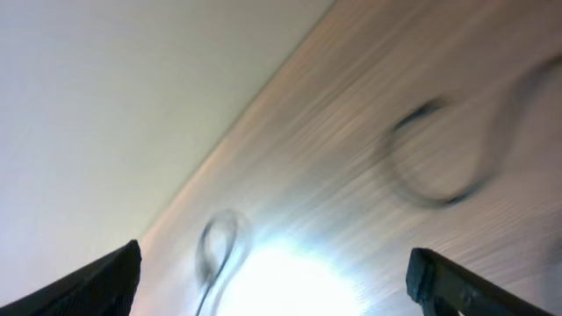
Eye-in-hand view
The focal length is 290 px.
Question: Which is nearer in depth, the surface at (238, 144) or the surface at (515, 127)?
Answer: the surface at (515, 127)

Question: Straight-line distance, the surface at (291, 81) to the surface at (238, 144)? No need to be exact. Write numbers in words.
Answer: sixteen centimetres

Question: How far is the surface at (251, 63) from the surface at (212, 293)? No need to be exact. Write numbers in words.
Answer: forty-three centimetres

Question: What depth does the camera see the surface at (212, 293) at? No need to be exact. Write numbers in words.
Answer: fifty-four centimetres

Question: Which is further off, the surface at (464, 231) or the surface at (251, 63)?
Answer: the surface at (251, 63)

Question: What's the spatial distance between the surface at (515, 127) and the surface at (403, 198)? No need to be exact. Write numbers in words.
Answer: thirteen centimetres

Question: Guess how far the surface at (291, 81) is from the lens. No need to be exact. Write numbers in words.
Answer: forty-eight centimetres

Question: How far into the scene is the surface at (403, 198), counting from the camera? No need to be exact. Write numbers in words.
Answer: thirty-four centimetres

